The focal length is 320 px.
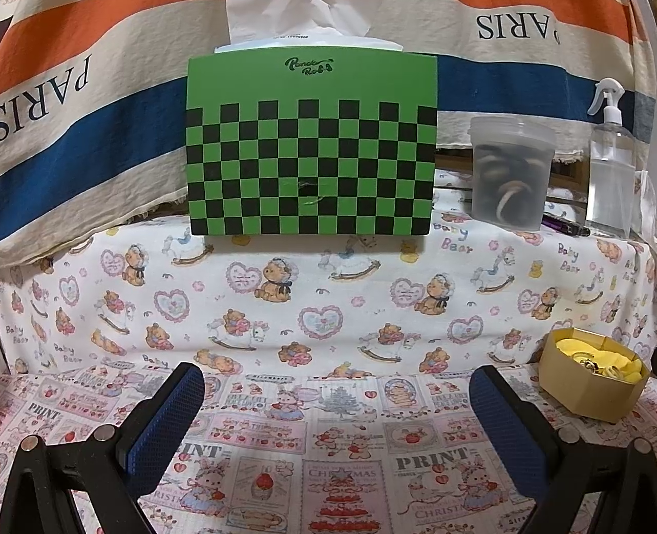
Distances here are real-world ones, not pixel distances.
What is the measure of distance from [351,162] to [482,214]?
0.16 m

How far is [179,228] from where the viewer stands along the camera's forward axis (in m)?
0.24

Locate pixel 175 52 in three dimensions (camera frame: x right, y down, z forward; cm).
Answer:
(-13.2, -18.6, 20.0)

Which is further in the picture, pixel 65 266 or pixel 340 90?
pixel 65 266

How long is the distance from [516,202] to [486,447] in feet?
0.70

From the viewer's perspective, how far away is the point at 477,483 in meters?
0.15

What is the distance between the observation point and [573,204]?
33.4cm

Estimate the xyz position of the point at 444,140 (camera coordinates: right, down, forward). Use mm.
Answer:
(128, -141, 312)

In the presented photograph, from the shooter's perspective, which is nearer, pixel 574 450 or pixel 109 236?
pixel 574 450

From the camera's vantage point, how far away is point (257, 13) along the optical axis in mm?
209

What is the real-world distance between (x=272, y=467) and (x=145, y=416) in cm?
14.3

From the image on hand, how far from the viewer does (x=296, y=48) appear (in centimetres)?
16.8

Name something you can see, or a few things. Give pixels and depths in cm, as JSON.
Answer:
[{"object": "green checkered tissue box", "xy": [311, 148], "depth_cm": 19.3}]

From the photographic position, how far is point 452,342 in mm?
268

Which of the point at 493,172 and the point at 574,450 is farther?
the point at 493,172

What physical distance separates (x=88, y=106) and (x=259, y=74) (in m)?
0.16

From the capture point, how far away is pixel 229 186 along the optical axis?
20.0cm

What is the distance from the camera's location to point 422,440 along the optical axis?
0.20 m
